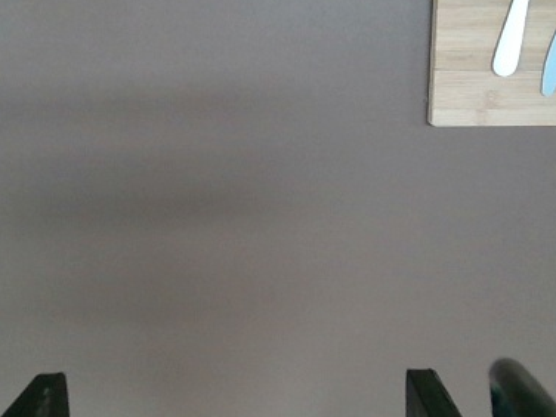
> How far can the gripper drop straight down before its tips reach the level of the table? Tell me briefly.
The tips are 42.0 centimeters up.
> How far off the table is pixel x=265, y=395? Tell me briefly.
Its height is 0.0 centimeters.
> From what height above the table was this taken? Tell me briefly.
The camera is at 56.5 centimeters.
